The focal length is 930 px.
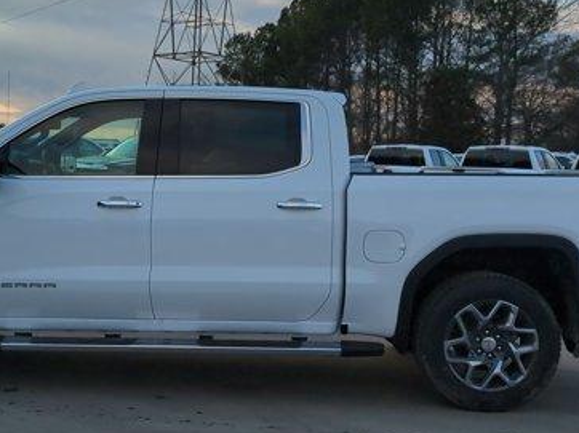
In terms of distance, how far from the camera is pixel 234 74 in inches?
2339

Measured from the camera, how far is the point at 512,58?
4924cm

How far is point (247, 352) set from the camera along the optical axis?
584cm

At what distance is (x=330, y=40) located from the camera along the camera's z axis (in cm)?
5889

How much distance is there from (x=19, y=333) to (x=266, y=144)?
2.02 metres

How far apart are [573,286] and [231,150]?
7.71ft

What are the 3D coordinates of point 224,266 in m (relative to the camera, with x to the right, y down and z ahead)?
(-0.41, 0.31, 5.83)

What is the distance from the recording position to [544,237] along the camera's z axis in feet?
19.7

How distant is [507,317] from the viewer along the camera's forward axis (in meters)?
6.04

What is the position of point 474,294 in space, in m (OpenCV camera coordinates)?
(1.16, 0.50, 6.01)

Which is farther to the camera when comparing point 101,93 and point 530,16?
point 530,16

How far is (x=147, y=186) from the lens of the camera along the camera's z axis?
587 centimetres

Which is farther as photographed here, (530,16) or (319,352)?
(530,16)

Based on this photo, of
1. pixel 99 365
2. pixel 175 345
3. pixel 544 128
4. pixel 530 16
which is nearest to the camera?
pixel 175 345

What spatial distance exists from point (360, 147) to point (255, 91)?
5425 cm

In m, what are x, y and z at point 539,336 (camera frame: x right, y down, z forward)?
(1.56, 0.75, 6.01)

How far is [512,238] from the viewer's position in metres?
5.98

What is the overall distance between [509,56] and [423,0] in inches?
232

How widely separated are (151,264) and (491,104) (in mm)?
47190

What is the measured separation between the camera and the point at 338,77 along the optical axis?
58.7 meters

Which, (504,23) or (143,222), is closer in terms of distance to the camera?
(143,222)

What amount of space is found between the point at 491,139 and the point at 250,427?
46.4 metres

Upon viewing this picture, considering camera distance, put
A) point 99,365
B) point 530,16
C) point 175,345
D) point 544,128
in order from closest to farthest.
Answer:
point 175,345
point 99,365
point 530,16
point 544,128
